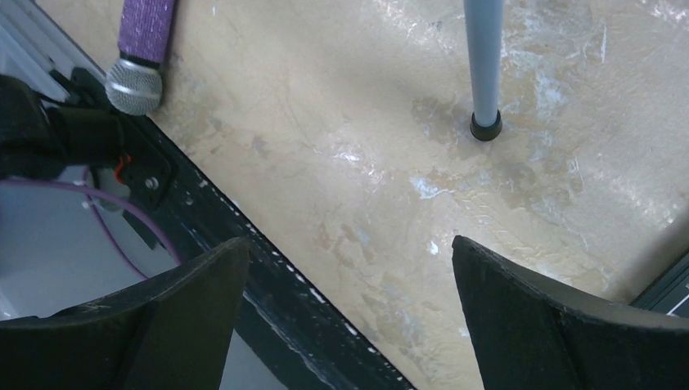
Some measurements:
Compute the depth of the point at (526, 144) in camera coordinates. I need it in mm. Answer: Maybe 234 mm.
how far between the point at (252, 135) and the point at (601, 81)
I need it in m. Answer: approx 0.276 m
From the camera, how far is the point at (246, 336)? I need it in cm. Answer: About 37.7 cm from the camera.
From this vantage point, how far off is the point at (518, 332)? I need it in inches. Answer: Looks like 3.4 in.
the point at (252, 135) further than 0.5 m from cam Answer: No
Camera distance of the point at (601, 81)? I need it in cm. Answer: Close to 21.1 cm.
